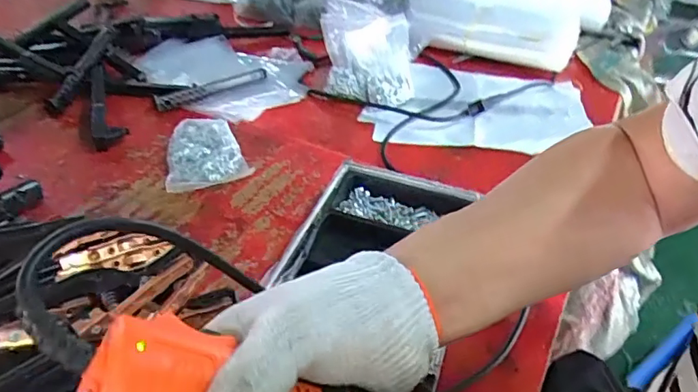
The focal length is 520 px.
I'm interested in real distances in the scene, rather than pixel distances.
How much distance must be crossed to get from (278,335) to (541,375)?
0.992ft

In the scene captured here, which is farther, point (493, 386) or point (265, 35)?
point (265, 35)

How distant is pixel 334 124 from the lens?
721 mm

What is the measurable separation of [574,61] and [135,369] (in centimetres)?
83.7

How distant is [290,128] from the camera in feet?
2.301

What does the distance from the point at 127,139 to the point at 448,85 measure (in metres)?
0.466

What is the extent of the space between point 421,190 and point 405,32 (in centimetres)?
32.9

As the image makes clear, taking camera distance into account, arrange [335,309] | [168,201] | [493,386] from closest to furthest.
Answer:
[335,309] → [493,386] → [168,201]

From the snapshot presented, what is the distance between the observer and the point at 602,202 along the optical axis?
0.331 meters

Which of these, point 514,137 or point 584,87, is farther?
point 584,87

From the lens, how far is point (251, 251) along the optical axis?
20.46 inches

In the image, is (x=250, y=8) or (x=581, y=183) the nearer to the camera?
(x=581, y=183)

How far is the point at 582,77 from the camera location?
821 mm

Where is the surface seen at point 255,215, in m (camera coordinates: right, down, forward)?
(-0.100, 0.021, 0.560)

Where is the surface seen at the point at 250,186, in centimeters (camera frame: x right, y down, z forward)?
(-11.1, -1.0, 59.2)

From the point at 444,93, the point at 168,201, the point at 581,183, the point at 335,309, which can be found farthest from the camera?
the point at 444,93

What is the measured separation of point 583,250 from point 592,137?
9.8 centimetres

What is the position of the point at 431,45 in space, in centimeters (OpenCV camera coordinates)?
(14.0, -25.4, 88.2)

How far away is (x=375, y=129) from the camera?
0.718 meters

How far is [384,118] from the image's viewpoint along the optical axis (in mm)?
726

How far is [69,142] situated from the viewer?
0.634 metres

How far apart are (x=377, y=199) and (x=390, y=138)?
16.7 cm

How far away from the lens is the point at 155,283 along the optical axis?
40.5cm
